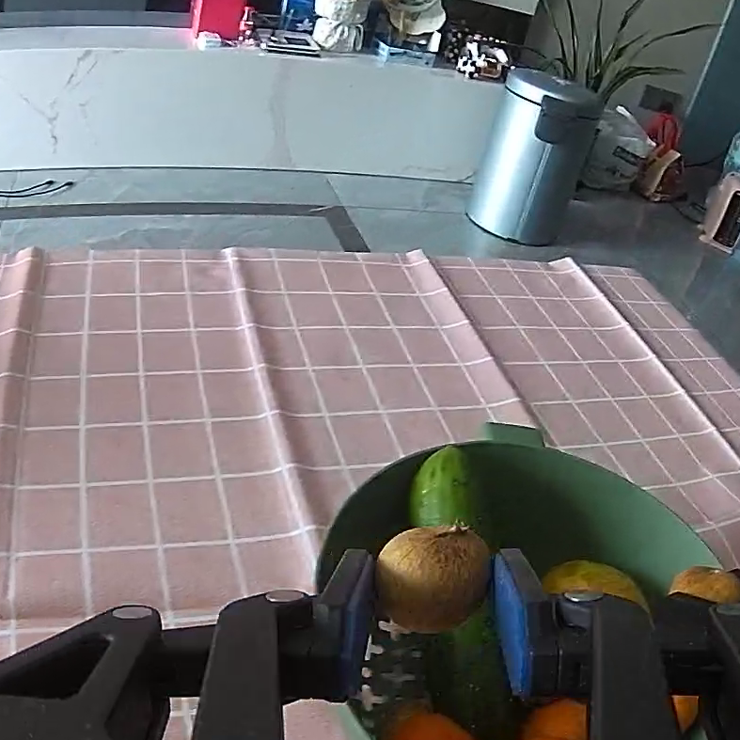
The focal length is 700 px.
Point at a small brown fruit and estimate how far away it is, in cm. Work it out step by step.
Location: (429, 572)
Opposite edges: (432, 527), (432, 632)
Span in pixels = 632 - 527 = 105 px
Actual span ≈ 2.4 cm
Distance from the camera = focal length × actual span / span in pixels = 700 × 2.4 / 105 = 16.0 cm
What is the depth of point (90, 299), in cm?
46.9
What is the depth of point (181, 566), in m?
0.327
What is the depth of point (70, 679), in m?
0.077
